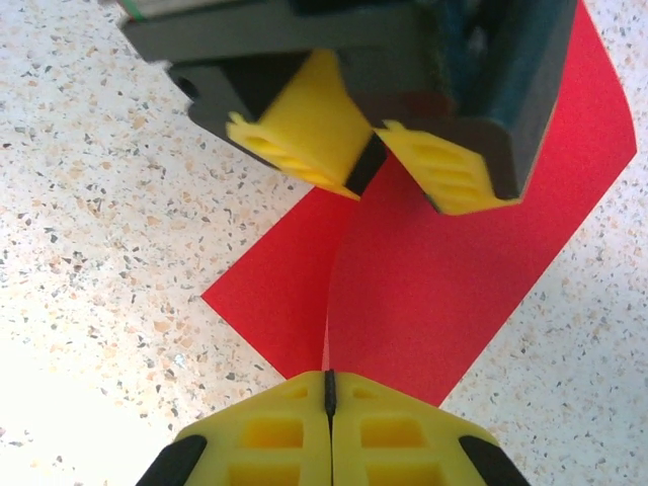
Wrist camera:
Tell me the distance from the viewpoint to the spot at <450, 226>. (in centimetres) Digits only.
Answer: 16.6
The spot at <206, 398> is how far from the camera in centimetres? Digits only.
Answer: 14.0
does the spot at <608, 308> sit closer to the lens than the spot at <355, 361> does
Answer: no
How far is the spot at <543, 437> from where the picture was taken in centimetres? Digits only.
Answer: 16.5
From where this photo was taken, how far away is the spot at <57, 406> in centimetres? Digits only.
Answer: 13.1
